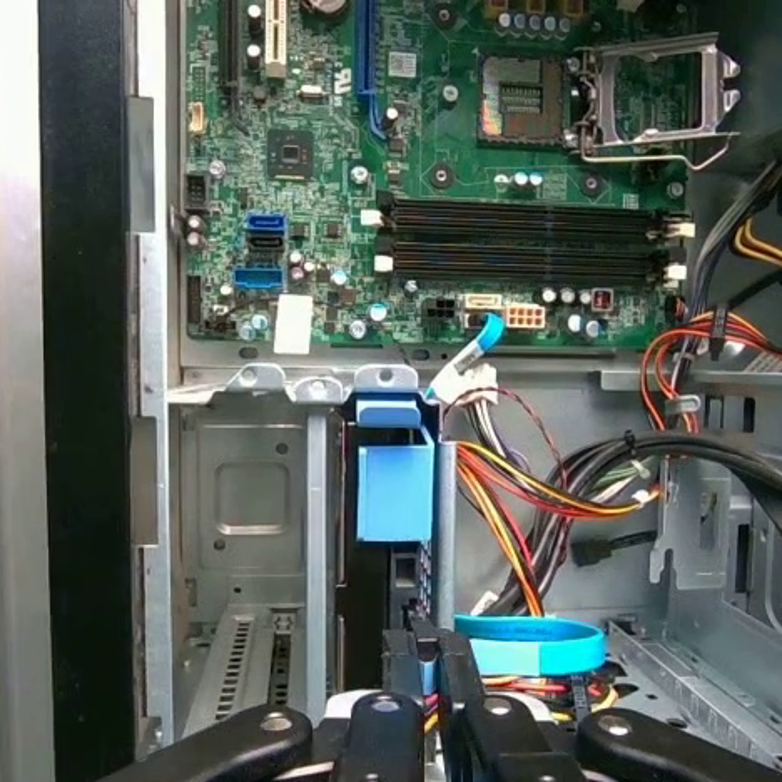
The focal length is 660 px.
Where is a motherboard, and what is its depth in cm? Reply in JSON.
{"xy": [398, 176], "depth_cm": 31.5}
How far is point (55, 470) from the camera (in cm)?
15.4
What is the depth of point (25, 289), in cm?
31.8
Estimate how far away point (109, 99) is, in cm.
15.0
